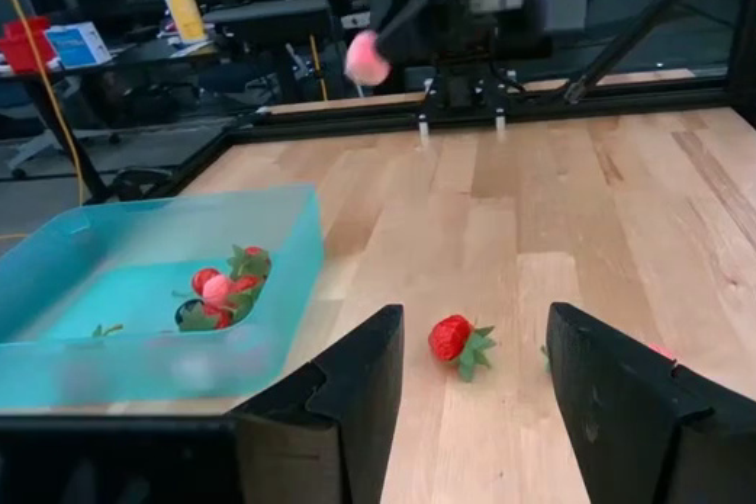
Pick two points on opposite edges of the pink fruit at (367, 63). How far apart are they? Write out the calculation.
True size ≈ 3.6 cm
Opposite edges: (367, 31), (367, 84)
Size in pixels = 84 - 31 = 53 px
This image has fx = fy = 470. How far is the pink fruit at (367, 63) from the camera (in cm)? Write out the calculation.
Depth = focal length * true size / size in pixels = 470 * 3.6 / 53 = 31.9 cm
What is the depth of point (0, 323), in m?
0.393
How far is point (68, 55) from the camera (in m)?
1.863
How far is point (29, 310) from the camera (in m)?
0.418
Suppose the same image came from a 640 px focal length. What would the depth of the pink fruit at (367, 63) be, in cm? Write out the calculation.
Depth = focal length * true size / size in pixels = 640 * 3.6 / 53 = 43.5 cm
